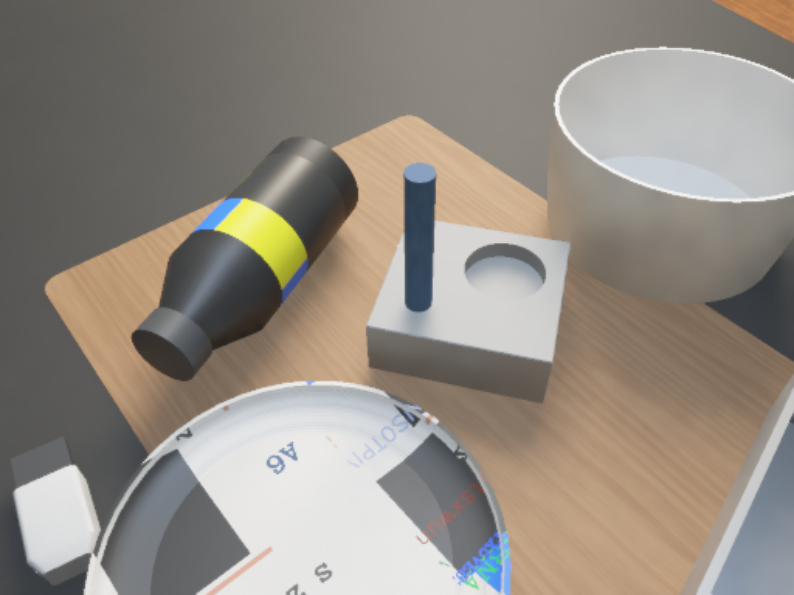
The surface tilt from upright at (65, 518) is 90°.
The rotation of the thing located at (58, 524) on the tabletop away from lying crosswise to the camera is 60°.
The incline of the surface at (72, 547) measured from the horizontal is 20°.
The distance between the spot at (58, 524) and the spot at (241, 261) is 12 cm.
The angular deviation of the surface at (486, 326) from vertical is 90°.
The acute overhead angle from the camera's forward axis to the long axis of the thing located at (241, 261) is 25°.
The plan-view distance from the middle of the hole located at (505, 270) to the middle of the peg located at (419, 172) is 4 cm.
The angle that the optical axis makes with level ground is 47°.
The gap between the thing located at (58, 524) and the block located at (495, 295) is 12 cm.
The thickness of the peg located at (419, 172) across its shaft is 1 cm.
